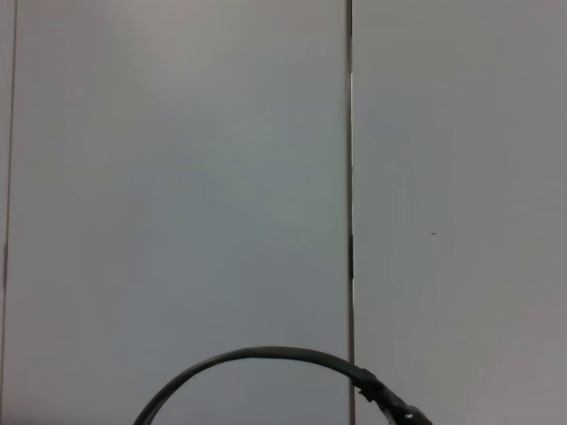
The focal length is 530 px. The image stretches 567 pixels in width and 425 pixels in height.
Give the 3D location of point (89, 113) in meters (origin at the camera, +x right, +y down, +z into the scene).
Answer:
(-0.222, -0.111, 0.600)

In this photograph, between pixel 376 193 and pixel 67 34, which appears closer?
pixel 376 193

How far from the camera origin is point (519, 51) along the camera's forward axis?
47.3 centimetres

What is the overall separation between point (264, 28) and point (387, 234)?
0.795 ft

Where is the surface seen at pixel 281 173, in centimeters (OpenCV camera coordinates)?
(-0.8, -4.0, 53.0)

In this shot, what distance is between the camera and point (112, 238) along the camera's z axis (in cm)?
58.4

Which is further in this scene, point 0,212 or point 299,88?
point 0,212

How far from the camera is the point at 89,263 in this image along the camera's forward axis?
23.23 inches

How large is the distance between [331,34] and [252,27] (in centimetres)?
8.5

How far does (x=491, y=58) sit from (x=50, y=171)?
0.474 meters

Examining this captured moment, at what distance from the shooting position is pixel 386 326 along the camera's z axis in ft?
1.603

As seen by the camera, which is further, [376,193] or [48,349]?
[48,349]

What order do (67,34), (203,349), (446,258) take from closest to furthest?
(446,258) → (203,349) → (67,34)

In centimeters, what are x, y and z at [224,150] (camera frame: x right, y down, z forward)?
(-6.7, -6.5, 55.0)

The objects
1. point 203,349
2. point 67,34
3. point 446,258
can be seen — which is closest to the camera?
point 446,258

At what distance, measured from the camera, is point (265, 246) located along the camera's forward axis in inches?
20.85

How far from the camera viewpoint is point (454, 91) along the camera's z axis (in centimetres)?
48.7

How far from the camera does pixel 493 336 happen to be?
462 mm

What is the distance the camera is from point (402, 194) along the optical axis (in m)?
0.493

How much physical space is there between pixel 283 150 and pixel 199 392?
25.6 cm

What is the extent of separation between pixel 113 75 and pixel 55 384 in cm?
34.6

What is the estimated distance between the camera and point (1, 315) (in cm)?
61.5

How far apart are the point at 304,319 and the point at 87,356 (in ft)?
0.821
